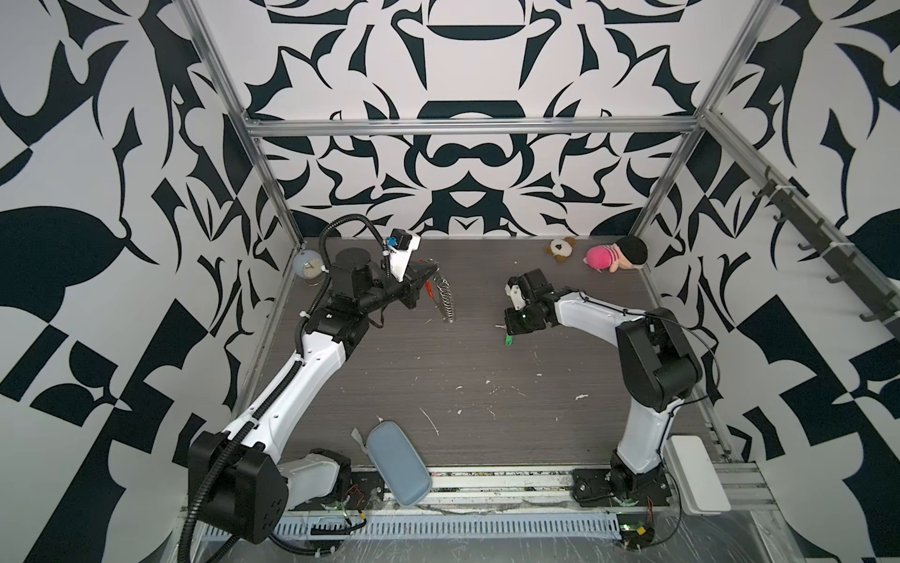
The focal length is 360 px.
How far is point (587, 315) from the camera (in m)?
0.634
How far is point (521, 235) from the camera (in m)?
1.283
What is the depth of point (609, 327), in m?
0.582
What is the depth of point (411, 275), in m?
0.665
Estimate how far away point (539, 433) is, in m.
0.840
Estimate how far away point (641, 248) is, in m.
1.117
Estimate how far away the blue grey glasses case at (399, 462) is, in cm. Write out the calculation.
Edges: (377, 423), (421, 500)
True span ~ 18.5 cm
Span in pixels = sqrt((421 - 377)**2 + (500 - 423)**2) = 89 px
Depth = focal length * true span / span in pixels = 360 * 18.5 / 89 = 74.8 cm
